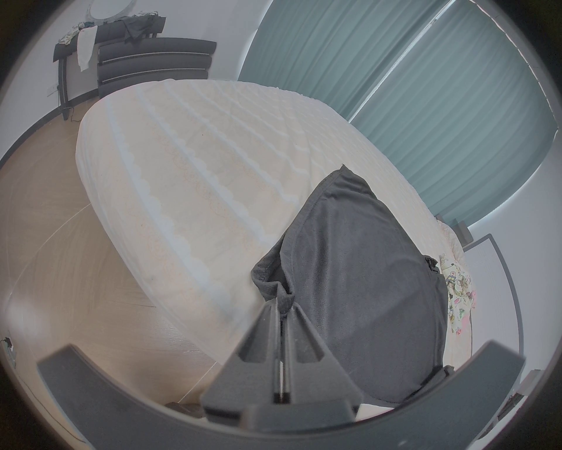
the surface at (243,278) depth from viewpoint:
5 inches.
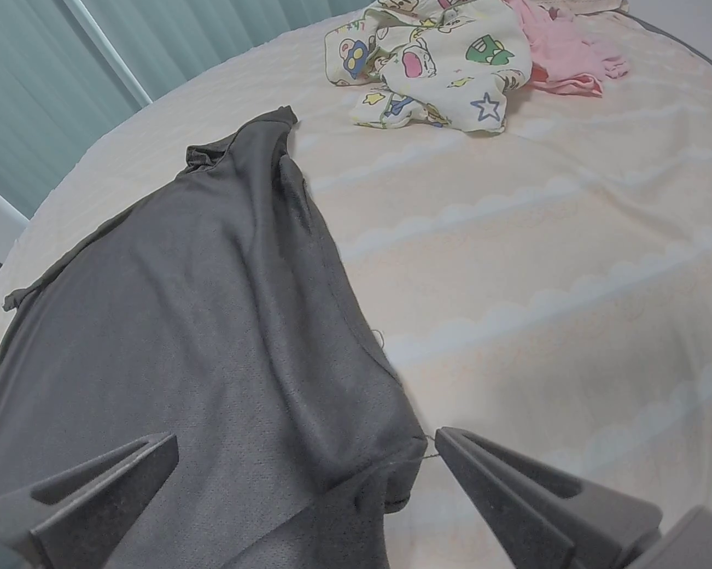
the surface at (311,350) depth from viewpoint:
6 inches.
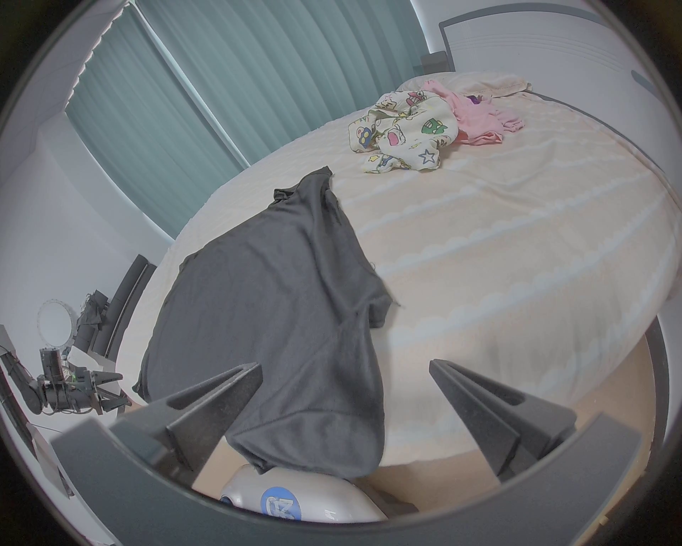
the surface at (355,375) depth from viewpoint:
5 inches.
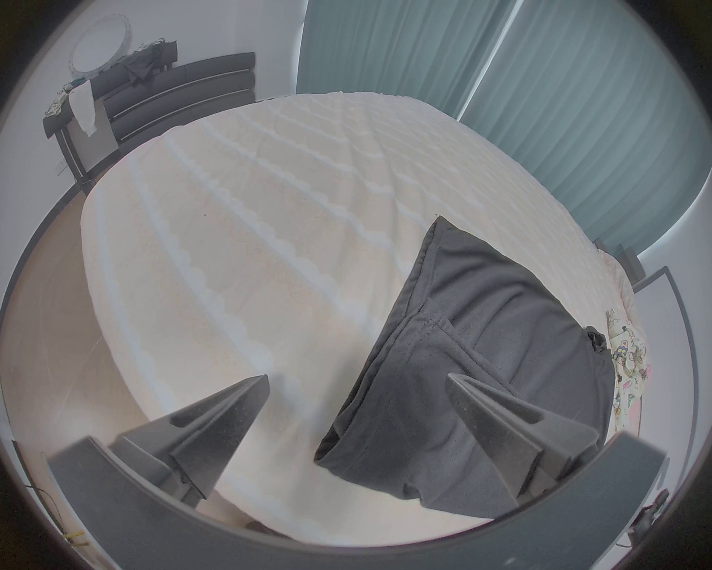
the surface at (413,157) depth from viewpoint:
13 inches.
